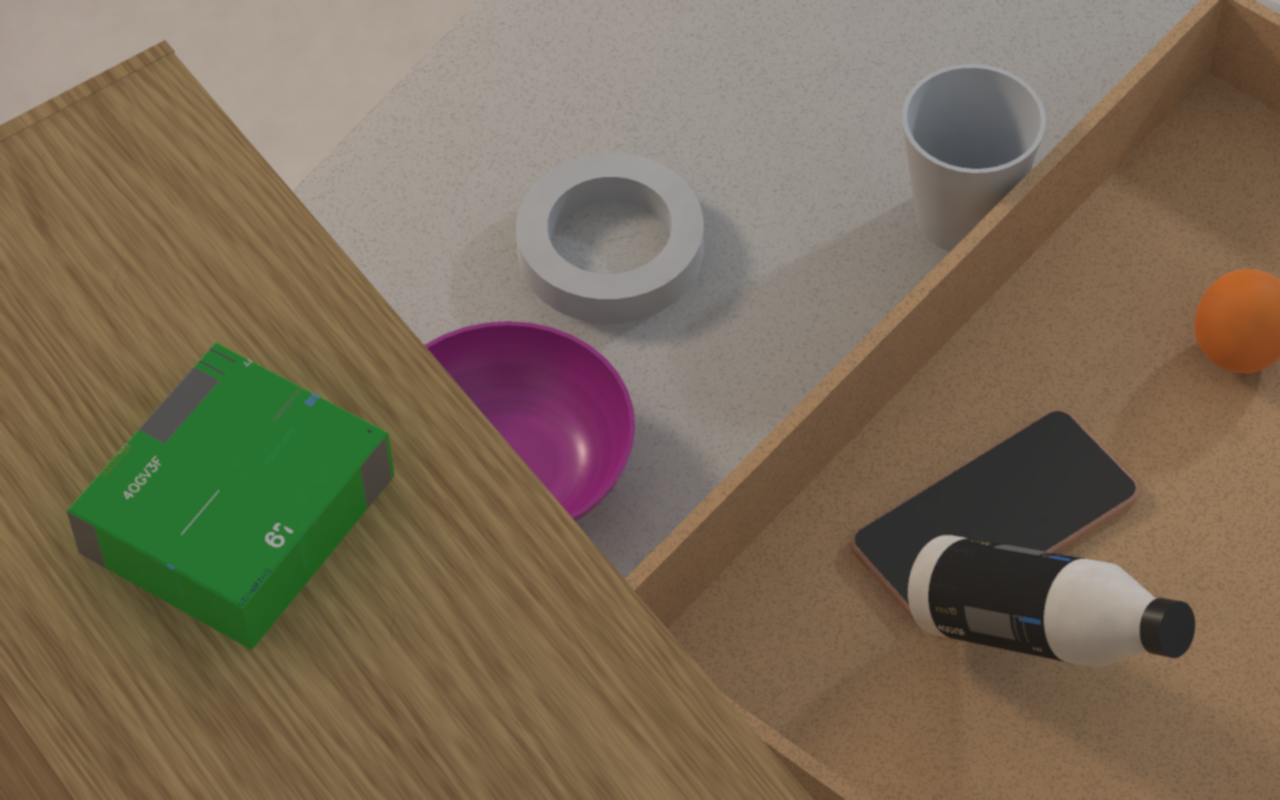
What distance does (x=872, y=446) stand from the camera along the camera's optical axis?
6.149 feet

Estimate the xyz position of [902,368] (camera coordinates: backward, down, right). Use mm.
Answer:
(-1881, -18, 154)

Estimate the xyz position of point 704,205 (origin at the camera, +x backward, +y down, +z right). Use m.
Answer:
(-1.987, -0.121, 0.040)

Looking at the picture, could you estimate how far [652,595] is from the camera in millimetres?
1759

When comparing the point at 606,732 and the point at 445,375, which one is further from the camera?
the point at 445,375

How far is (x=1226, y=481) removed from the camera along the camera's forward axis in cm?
185.5

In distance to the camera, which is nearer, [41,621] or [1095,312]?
[41,621]

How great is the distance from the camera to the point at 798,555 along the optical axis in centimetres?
183.1

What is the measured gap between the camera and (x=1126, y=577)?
1.690 m

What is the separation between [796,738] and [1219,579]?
0.860ft

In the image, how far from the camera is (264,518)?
41.22 inches

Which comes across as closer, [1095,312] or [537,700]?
[537,700]

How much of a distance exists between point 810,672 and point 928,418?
7.41 inches

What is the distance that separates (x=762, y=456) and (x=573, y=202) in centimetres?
27.1

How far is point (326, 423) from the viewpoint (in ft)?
3.507

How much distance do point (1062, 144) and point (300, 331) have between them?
879mm

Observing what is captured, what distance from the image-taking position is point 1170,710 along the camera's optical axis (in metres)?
1.766
